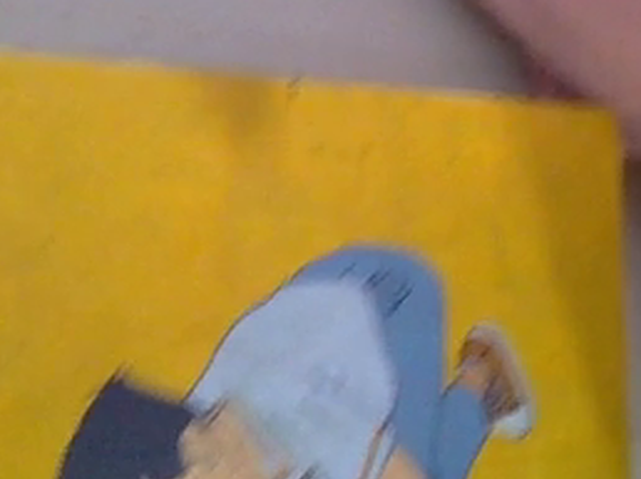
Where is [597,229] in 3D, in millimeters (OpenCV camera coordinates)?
(55, -2, 197)

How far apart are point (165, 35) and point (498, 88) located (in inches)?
3.03

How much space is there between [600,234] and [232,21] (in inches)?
3.35

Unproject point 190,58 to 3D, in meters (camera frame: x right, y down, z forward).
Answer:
(-0.023, -0.031, 0.167)

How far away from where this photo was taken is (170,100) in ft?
0.492

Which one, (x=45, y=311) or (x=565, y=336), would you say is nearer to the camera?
(x=45, y=311)

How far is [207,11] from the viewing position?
16.9cm

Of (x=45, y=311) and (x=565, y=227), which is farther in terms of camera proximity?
(x=565, y=227)

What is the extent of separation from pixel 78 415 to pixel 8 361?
0.52 inches

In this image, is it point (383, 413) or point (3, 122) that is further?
point (383, 413)

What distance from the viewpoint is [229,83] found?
0.509 feet

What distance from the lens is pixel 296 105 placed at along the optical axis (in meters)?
0.161

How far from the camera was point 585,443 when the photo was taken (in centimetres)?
19.6

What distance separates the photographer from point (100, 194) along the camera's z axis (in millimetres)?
144

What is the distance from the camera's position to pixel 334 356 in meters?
0.166

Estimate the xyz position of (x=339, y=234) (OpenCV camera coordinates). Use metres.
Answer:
(0.003, -0.001, 0.166)

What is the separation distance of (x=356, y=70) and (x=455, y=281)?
0.044 m

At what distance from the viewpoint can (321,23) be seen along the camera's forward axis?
0.598 feet

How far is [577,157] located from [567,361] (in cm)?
4.0

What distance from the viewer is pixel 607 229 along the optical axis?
0.651ft
